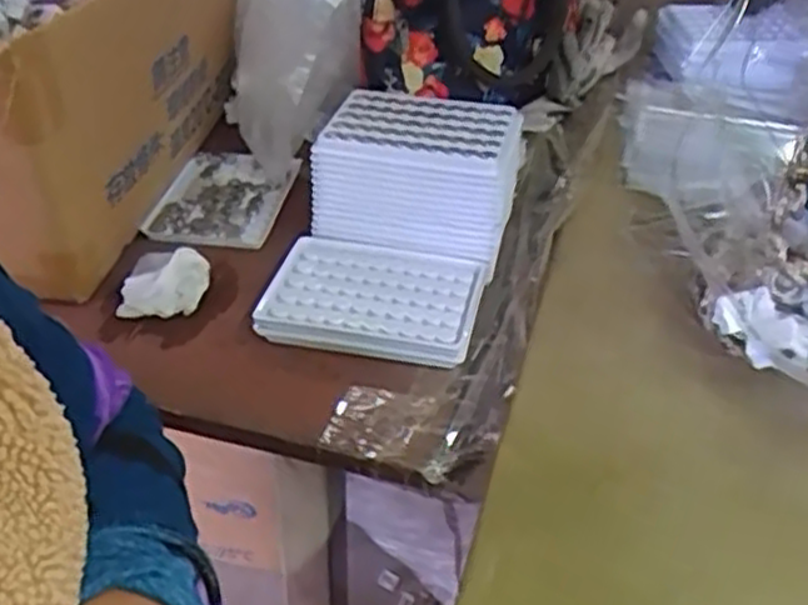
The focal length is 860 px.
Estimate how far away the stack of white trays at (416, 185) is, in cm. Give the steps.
Endpoints: (312, 145), (513, 200)
Real span ≈ 14.4 cm
Apparent span = √((513 − 312)² + (200 − 145)²) = 208 px
Depth = focal length × real span ÷ apparent span = 860 × 14.4 ÷ 208 = 59.5 cm
